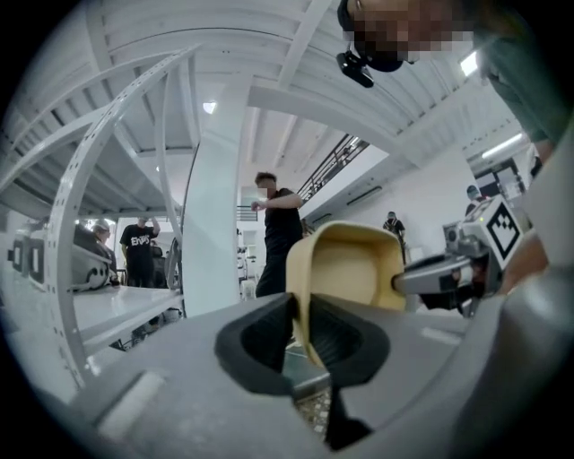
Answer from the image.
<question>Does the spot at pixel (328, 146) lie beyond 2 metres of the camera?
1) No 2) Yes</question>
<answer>2)</answer>
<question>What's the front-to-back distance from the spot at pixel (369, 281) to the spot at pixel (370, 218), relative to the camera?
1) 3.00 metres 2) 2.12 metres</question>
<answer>1)</answer>
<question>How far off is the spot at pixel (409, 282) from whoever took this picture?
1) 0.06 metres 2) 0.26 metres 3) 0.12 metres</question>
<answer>3)</answer>
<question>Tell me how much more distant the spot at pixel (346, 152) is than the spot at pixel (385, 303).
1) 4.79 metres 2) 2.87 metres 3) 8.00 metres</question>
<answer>2)</answer>
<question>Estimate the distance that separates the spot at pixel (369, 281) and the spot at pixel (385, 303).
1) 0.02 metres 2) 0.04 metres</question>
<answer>2)</answer>
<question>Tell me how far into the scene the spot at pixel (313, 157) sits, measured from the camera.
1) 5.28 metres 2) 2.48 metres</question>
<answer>1)</answer>
